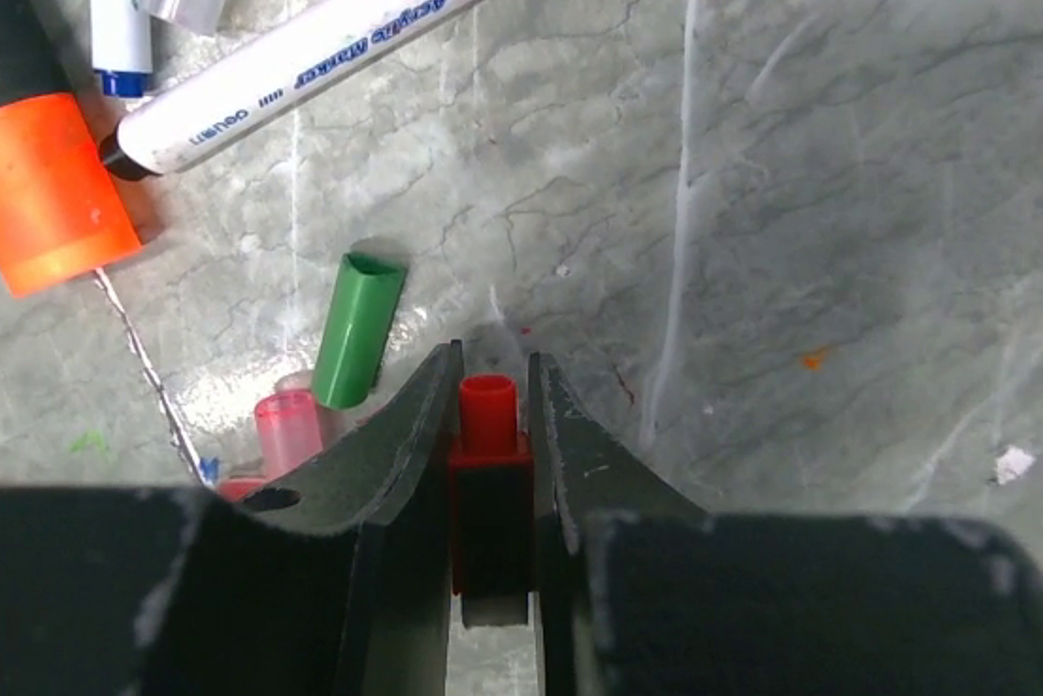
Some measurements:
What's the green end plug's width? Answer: Looks like 12 millimetres.
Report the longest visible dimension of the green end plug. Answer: Probably 32 millimetres.
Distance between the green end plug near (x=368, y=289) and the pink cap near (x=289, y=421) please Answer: Roughly 35 millimetres in a straight line.
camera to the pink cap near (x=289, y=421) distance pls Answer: 154 millimetres or so.
